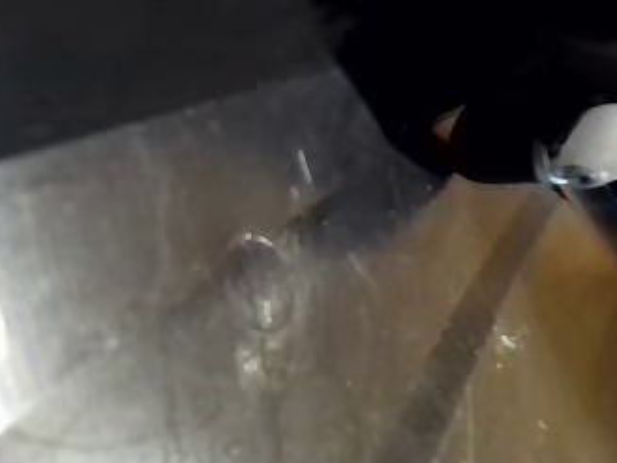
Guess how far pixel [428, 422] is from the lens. approx. 10.0 cm
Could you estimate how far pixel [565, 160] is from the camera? approx. 11.1 cm
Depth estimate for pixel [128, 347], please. approx. 9.8 cm
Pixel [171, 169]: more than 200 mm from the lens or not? no
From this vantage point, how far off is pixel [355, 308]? approx. 10.4 cm
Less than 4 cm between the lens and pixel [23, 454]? no
